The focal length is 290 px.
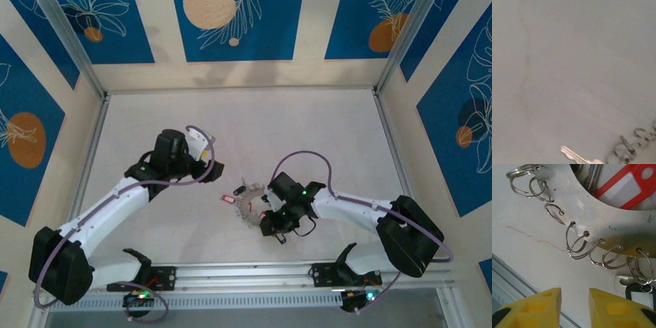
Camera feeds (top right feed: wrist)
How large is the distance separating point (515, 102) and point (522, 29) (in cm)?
9.9

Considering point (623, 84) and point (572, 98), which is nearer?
point (572, 98)

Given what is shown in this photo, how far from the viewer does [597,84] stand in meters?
0.34

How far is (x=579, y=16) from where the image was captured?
38.2 cm

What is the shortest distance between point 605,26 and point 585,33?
31mm

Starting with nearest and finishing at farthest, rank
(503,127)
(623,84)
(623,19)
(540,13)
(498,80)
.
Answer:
(503,127) < (498,80) < (623,84) < (540,13) < (623,19)

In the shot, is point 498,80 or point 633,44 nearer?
point 498,80

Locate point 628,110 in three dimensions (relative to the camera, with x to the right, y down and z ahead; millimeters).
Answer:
(59, 31, 326)

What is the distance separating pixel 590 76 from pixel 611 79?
25 millimetres

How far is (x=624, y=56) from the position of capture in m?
0.36

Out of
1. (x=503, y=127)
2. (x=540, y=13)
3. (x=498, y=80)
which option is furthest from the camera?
(x=540, y=13)

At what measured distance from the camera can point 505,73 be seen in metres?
0.32

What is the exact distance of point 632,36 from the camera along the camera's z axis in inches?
15.14

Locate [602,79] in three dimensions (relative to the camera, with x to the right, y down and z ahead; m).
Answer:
(0.032, -0.002, 0.340)

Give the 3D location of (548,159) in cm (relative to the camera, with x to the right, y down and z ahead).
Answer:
(-2.5, 7.5, 27.8)

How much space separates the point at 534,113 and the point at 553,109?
0.02 meters

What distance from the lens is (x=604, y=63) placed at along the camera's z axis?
35.2cm

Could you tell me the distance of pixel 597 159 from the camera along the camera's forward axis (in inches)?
11.39

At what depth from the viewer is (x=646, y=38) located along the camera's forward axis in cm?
38.8

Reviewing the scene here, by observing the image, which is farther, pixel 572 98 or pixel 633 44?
pixel 633 44

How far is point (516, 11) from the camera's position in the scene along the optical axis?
14.35 inches

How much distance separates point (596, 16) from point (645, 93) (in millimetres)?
120
